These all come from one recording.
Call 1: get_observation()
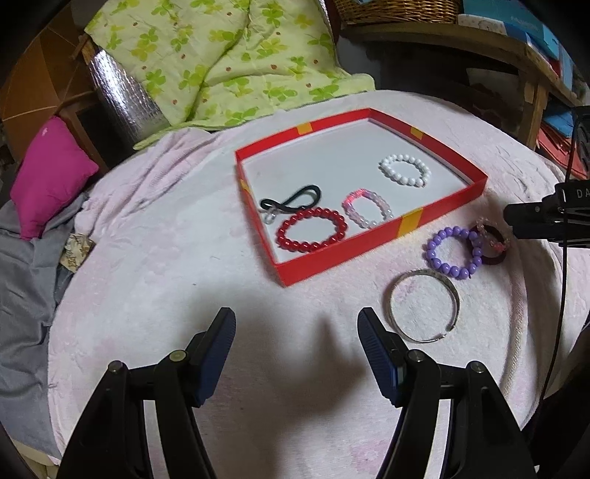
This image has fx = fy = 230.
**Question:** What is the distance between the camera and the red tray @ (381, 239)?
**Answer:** 18.9 cm

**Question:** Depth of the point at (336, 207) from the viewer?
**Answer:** 23.5 cm

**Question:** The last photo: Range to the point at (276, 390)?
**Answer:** 14.7 cm

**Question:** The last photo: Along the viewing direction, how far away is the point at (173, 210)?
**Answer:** 33.9 cm

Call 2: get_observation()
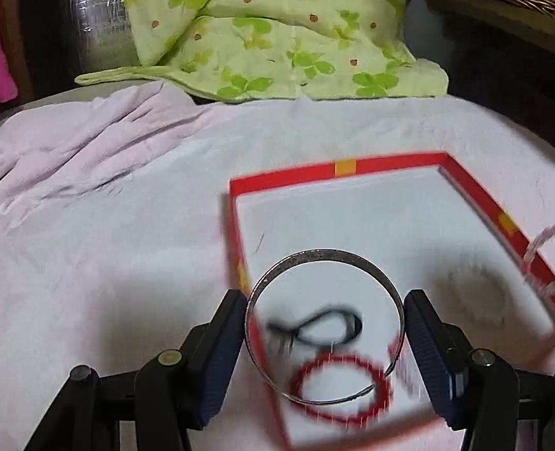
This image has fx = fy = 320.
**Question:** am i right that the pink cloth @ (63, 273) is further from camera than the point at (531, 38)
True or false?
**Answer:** false

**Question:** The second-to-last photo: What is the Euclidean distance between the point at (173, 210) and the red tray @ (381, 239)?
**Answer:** 32.5 cm

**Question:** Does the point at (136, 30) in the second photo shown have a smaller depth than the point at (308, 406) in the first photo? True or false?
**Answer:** false

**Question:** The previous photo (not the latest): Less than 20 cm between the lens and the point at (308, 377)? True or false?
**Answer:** true

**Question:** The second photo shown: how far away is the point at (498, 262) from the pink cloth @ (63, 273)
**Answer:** 44.7 cm

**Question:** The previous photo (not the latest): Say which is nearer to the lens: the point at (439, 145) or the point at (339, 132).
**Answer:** the point at (439, 145)

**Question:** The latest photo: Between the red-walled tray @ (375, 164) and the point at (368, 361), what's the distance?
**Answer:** 22.4 cm

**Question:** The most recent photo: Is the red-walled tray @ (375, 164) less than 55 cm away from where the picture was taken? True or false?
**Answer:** true

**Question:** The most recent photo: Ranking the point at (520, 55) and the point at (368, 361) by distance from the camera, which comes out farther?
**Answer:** the point at (520, 55)

